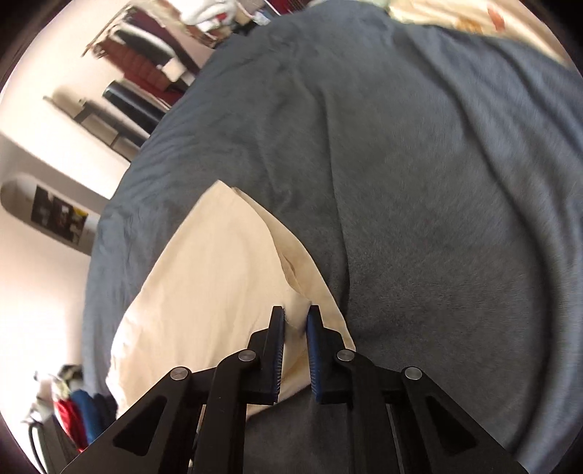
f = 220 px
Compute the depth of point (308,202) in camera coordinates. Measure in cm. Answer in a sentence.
The distance between the lens and point (308,202) is 18.5 cm.
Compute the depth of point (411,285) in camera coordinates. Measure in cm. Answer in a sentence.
The distance between the lens and point (411,285) is 11.9 cm.
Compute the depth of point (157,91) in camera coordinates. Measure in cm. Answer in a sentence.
The distance between the lens and point (157,91) is 84.8 cm.
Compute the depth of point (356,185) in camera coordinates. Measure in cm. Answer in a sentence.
The distance between the lens and point (356,185) is 16.3 cm.
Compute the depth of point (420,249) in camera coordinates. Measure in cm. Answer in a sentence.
The distance between the lens and point (420,249) is 12.3 cm.
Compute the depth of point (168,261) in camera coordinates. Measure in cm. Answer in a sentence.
The distance between the lens and point (168,261) is 25.9 cm.
